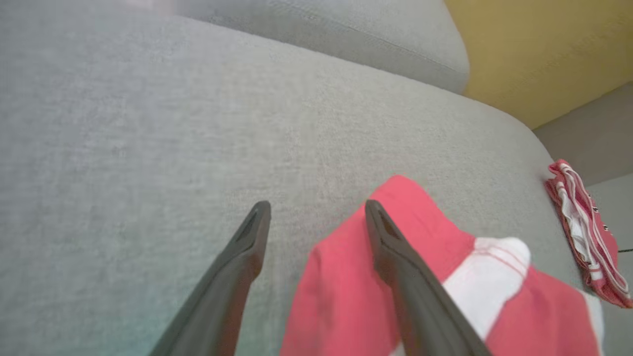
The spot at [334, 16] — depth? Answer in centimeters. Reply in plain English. The spot at [334, 16] lies at roughly 36.9cm from the camera.
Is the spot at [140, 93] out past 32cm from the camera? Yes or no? No.
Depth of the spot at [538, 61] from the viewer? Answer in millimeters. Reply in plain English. The z-distance from the camera to the spot at [538, 61] is 476mm.
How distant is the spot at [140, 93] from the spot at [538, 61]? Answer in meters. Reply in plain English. The real-world distance between the spot at [538, 61] and the spot at [140, 93] is approximately 0.690m.
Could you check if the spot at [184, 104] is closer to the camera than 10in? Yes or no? Yes.
